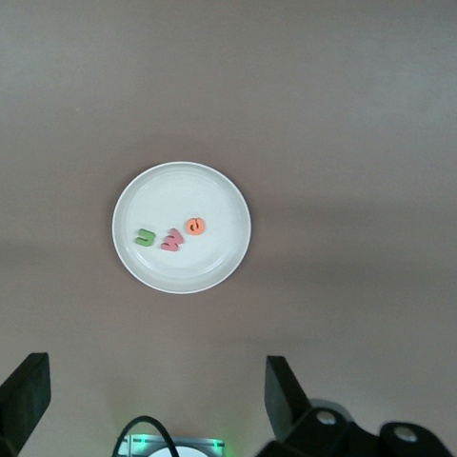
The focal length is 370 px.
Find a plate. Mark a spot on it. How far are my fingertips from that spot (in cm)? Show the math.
Where the fingertips would meet: pixel (160, 364), depth ≈ 16.4 cm
Plate: pixel (177, 254), depth ≈ 55.9 cm
Ahead = object depth - fingertip depth = 55.9 - 16.4 = 39.5 cm
Right of the fingertips ≈ -0.1 cm
Down from the fingertips ≈ -2.2 cm
Total distance = √(ahead² + right² + down²) = √(39.5² + (-0.1)² + (-2.2)²) = 39.6 cm
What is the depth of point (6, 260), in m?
0.568
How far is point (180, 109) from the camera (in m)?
0.502
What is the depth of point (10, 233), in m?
0.555
